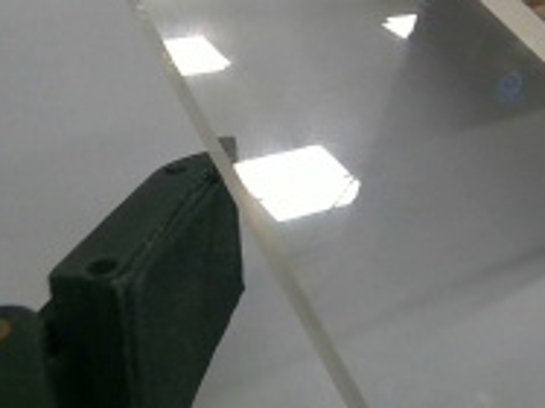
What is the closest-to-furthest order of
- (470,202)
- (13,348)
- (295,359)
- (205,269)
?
1. (13,348)
2. (205,269)
3. (295,359)
4. (470,202)

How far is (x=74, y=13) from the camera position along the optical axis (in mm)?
163

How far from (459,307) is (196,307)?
8.7 cm

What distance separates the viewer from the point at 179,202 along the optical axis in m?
0.08

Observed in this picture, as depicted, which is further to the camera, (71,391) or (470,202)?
(470,202)

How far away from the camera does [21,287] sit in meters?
0.13

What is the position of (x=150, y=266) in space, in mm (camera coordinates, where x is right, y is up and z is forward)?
(-12, -6, 69)

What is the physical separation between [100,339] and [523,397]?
0.11 metres

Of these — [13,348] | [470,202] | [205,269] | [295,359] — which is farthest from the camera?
[470,202]

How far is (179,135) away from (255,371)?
0.06 m

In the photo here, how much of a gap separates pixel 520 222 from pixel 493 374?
4.4 centimetres

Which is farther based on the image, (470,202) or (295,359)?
(470,202)

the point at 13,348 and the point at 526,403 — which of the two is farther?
the point at 526,403

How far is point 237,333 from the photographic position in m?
0.14

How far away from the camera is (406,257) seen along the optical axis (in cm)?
15.0

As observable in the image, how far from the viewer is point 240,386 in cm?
13.1

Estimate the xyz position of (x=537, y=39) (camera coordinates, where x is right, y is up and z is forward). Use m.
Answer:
(0.060, 0.037, 0.133)

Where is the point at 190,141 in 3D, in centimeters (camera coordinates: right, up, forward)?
(-1.8, 1.5, 15.4)

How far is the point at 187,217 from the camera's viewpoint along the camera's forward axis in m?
0.08

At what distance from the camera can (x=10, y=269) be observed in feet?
0.43

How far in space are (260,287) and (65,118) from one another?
0.192 feet

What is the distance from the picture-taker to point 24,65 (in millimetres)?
153
